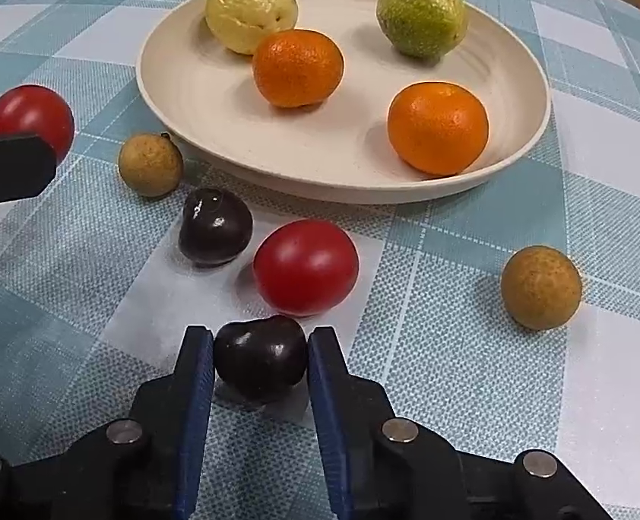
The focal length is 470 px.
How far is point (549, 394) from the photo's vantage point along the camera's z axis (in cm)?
13.7

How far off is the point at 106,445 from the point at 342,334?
0.290 feet

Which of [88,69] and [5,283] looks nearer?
[5,283]

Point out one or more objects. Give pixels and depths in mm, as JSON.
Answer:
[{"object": "dark purple cherry", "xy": [261, 358], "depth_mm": 118}]

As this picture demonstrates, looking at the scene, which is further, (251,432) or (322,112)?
(322,112)

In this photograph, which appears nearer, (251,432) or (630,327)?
(251,432)

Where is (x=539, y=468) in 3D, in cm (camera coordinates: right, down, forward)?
(4.0, 3.7, 7.1)

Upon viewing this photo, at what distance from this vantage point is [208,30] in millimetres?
238

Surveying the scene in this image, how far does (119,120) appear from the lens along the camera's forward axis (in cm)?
20.4

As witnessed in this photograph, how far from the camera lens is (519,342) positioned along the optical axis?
14.8 centimetres

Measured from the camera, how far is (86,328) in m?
0.141

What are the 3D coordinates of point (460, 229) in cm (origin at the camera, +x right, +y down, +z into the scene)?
(5.5, -1.1, 17.6)

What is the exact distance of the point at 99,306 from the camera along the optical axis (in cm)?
14.6

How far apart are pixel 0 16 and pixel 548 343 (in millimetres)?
445

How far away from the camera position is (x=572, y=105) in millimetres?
237

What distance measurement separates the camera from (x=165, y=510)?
66 millimetres

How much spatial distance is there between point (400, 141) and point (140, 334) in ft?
0.393

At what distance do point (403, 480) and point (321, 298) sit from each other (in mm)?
69
